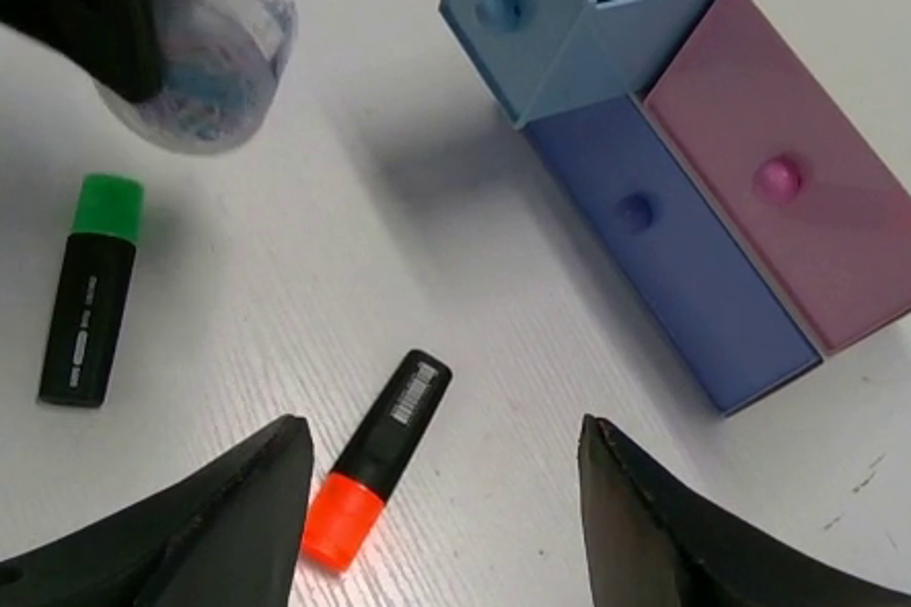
Question: How much does the orange highlighter at pixel (346, 509) measure along its longest side, in centimetres?
Answer: Probably 10.5cm.

Question: Does the green highlighter at pixel (99, 243) fit in 1cm of space side to side? Yes or no?
Answer: no

Question: how wide would u say the orange highlighter at pixel (346, 509) is
[centimetres]
Answer: Just about 2.6cm.

